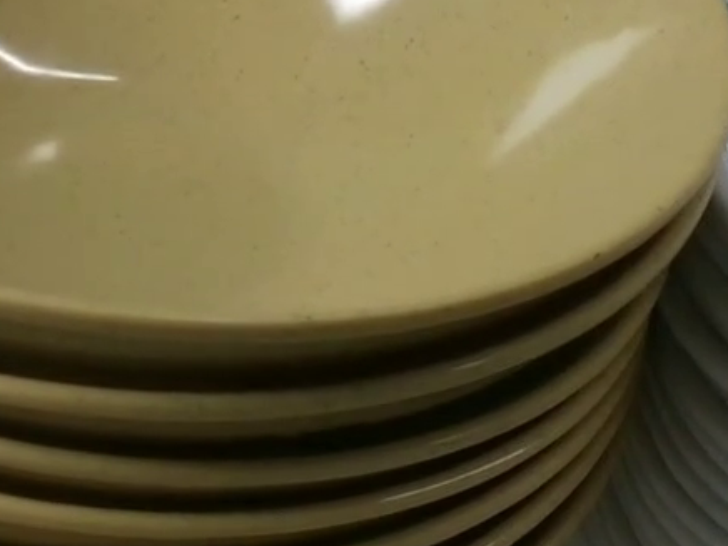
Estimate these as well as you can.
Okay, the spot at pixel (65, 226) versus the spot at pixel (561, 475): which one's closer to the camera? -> spot at pixel (561, 475)
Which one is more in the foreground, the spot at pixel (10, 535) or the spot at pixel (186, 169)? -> spot at pixel (10, 535)
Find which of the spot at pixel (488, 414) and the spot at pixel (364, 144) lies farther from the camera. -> spot at pixel (364, 144)
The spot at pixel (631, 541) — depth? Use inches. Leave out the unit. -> 13.0
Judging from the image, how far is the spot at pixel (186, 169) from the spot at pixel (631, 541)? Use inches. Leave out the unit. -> 5.1
